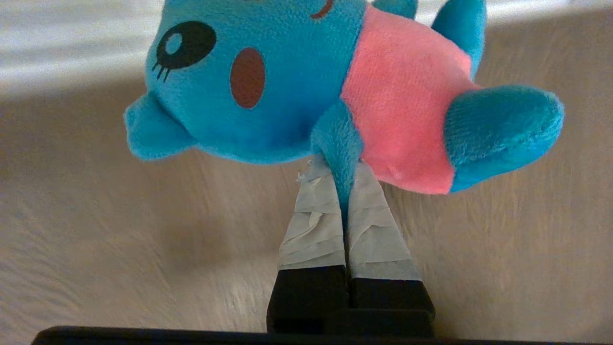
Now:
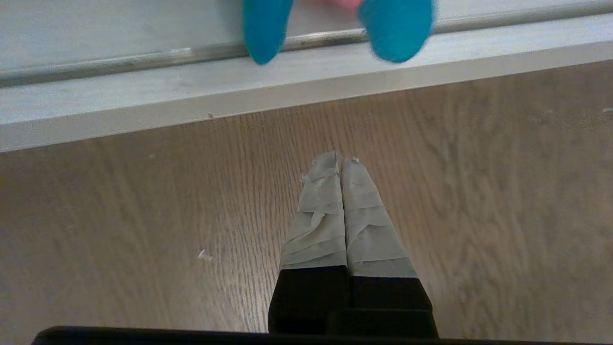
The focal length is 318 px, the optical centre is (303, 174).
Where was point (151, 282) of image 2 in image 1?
[202, 158]
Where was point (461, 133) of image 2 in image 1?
hidden
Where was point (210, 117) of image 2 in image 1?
hidden
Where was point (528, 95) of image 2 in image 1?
hidden
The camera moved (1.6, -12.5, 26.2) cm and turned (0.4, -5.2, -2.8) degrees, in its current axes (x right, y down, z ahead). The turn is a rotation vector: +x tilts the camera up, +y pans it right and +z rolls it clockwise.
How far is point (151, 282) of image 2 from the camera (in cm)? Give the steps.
Match in image 1: (202, 158)
Lens distortion: small
With the camera's turn undone = (202, 158) rotated by (-0.4, 5.2, 2.8) degrees = (234, 156)
Shift in y = 156 - 282 = -126 px
Pixels from centre = 156 - 174 = -18 px
Depth = (focal length * move down - pixels from centre * move ahead) / shift = (318 * (-12.5) - (-18) * 26.2) / (-126) = (-3975 - (-471.6)) / (-126) = -3503.4 / (-126) = 27.8 cm
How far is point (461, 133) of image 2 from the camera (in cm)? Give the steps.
Match in image 1: hidden, so can't triangulate
Depth: about 31.3 cm
